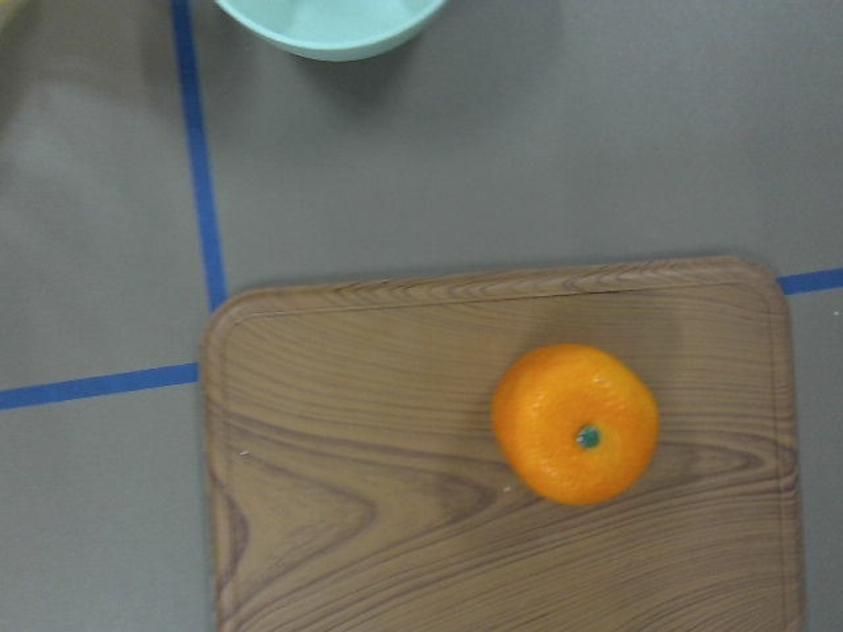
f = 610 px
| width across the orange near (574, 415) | 7.3 cm |
